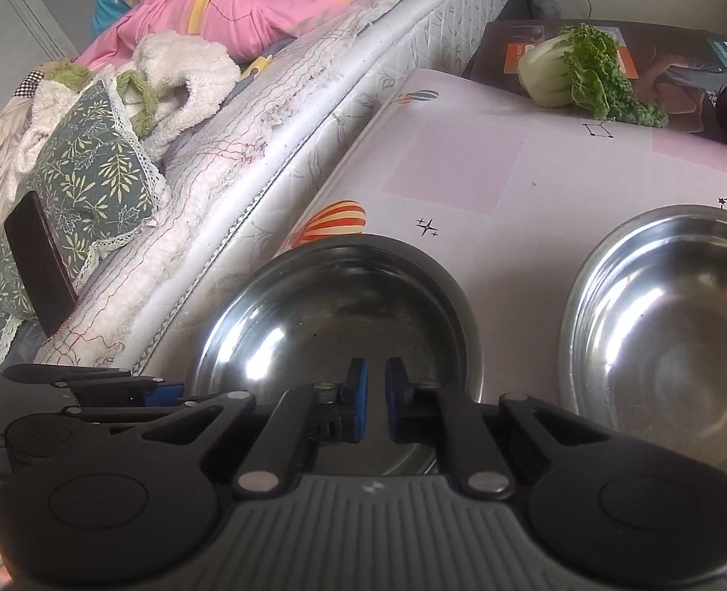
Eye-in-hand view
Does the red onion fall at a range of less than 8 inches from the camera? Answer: Not in the image.
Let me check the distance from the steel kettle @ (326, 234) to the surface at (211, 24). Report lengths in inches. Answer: Can't see any steel kettle.
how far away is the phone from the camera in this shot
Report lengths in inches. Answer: 13.3
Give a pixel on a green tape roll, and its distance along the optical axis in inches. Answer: Not found.
